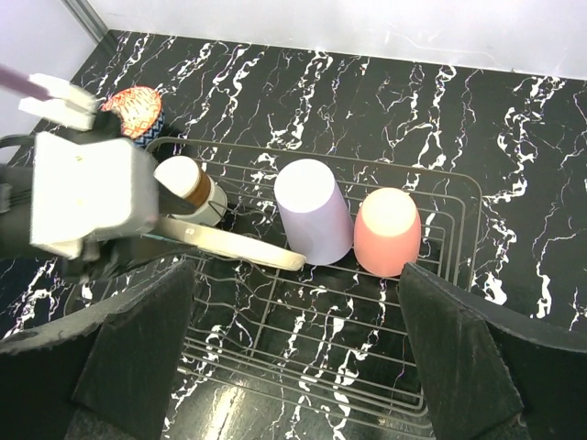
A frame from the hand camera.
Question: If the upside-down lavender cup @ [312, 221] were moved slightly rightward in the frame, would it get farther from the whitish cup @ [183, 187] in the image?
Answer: Yes.

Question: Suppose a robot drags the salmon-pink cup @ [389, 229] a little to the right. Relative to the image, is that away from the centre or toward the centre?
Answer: Away from the centre.

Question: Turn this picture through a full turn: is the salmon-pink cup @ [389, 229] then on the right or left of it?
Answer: Right.

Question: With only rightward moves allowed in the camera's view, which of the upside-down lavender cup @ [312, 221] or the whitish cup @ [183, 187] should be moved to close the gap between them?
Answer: The whitish cup.

